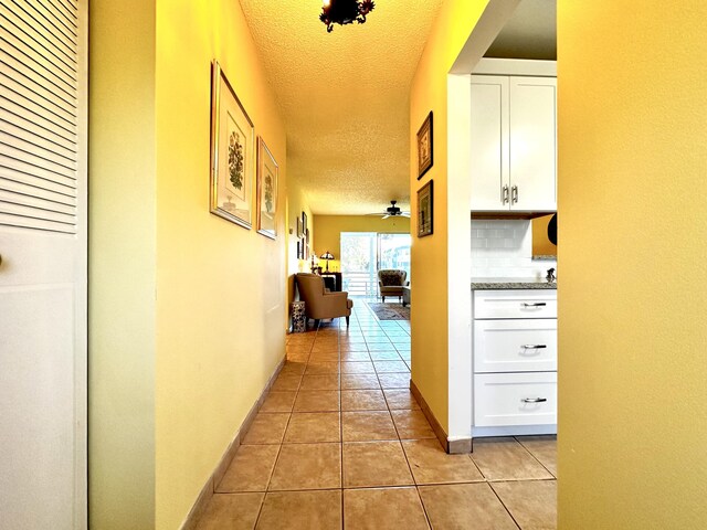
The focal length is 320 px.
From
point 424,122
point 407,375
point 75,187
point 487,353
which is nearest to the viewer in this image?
point 75,187

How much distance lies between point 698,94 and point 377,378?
2736 mm

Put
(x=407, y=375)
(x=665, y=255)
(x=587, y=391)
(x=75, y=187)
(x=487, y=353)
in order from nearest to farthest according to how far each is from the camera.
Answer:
(x=665, y=255) < (x=587, y=391) < (x=75, y=187) < (x=487, y=353) < (x=407, y=375)

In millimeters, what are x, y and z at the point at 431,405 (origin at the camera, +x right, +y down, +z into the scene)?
(506, 914, 2049)

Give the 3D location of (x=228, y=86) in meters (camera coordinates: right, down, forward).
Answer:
(-0.62, -0.88, 1.56)

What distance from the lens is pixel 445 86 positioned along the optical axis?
179 centimetres

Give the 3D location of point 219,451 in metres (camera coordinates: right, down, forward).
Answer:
(-0.64, 0.89, 1.52)

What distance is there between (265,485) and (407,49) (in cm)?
274

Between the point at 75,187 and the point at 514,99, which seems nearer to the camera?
the point at 75,187

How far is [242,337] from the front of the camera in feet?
6.16

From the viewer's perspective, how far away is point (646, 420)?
0.60 metres

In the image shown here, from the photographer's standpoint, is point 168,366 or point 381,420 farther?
point 381,420

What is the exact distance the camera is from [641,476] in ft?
2.02

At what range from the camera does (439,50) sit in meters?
1.88

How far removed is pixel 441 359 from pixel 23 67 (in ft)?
6.58

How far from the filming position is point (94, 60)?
3.19 ft

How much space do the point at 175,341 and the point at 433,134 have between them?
183cm

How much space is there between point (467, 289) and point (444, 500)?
1.00 m

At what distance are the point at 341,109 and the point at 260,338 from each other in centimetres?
226

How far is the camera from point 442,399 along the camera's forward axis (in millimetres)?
1854

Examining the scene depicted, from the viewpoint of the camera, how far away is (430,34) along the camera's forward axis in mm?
2033

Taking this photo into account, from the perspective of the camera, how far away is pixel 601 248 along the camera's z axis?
2.35 ft
